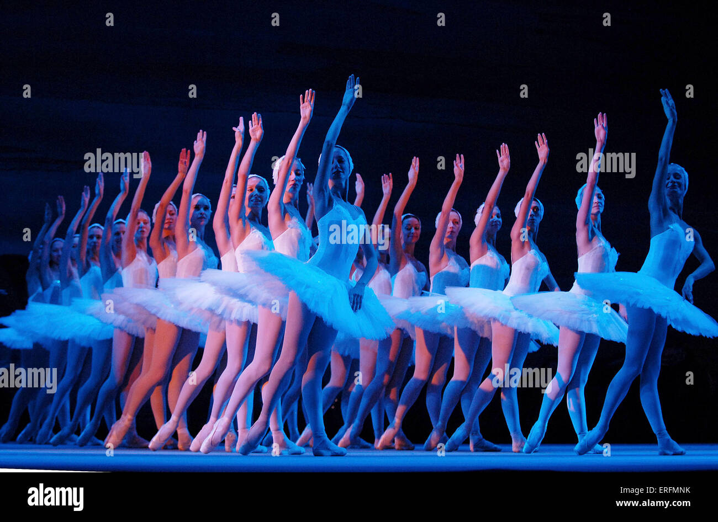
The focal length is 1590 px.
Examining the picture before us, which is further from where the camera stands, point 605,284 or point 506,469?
point 605,284

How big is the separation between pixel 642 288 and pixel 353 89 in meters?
2.11

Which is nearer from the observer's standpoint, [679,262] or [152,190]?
[679,262]

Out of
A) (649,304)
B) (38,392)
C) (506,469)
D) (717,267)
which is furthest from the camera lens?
(717,267)

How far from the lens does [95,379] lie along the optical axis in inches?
445

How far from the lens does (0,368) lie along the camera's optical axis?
1291cm

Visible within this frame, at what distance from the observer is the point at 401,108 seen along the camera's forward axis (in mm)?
13187

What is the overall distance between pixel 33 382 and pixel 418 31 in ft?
13.6

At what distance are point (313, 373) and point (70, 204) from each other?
469cm

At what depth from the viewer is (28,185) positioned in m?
12.6

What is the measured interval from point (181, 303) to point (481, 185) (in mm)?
4472

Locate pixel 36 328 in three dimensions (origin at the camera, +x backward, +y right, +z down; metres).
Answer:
(-11.81, -2.40, 0.50)

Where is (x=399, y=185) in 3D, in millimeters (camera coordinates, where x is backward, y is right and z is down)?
(-13687, 346, -651)

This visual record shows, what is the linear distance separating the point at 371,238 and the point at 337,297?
226cm

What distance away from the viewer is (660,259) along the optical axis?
32.7 ft

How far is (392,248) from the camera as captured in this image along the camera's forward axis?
1166 centimetres

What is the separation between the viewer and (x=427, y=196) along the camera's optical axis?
14.0 m

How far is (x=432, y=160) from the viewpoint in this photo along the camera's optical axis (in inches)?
538

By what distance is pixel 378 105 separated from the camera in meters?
13.1

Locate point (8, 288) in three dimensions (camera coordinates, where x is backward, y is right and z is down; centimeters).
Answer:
(-1274, -282, 22)

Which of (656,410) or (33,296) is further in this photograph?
(33,296)

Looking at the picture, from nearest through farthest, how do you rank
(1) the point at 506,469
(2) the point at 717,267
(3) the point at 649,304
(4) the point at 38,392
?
(1) the point at 506,469 → (3) the point at 649,304 → (4) the point at 38,392 → (2) the point at 717,267
